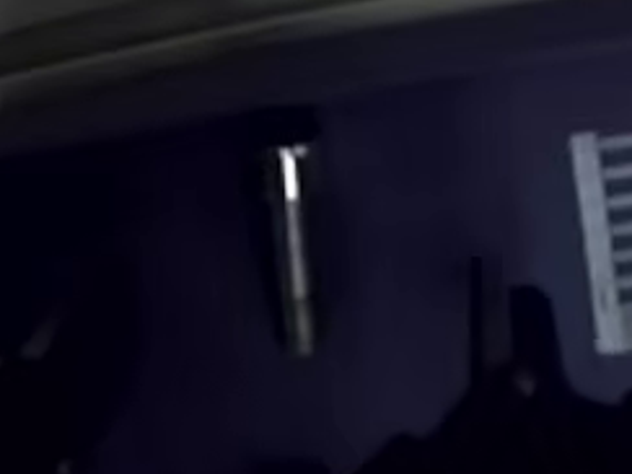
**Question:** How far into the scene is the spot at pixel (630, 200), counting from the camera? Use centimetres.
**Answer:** 17.9 cm

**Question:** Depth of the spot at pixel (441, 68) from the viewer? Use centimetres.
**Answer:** 14.9 cm

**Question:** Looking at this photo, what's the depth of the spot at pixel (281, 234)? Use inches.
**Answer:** 7.2 in

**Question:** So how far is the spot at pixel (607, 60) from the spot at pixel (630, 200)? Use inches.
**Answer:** 1.1 in

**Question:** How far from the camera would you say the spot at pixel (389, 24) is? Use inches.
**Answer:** 6.8 in

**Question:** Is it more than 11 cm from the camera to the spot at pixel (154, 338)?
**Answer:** yes

